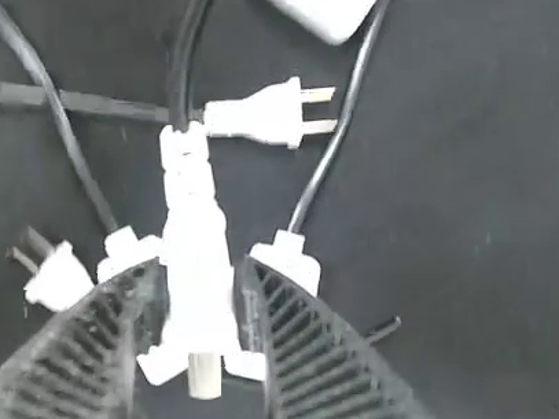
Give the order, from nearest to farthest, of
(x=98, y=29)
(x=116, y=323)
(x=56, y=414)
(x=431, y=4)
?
(x=56, y=414) → (x=116, y=323) → (x=98, y=29) → (x=431, y=4)

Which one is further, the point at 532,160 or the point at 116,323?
the point at 532,160

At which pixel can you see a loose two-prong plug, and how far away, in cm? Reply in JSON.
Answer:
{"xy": [265, 116], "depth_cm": 24.9}

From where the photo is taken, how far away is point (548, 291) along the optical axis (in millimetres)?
285

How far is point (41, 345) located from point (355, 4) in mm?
191

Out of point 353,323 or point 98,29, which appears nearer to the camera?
point 98,29

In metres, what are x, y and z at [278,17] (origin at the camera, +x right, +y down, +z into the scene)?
(-0.001, -0.080, 0.258)

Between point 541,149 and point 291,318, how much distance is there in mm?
205

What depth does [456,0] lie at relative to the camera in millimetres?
269

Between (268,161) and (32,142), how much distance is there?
0.097m

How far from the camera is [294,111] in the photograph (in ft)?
0.833

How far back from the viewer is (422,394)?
0.279 m

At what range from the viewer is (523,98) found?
277 mm

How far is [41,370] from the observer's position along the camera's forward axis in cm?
9.4

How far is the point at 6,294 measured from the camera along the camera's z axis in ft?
0.815

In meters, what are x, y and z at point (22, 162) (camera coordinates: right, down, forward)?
(-0.104, -0.019, 0.246)

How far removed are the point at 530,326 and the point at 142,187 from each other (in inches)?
7.06

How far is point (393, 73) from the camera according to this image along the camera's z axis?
0.877ft

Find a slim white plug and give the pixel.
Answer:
(191, 195)
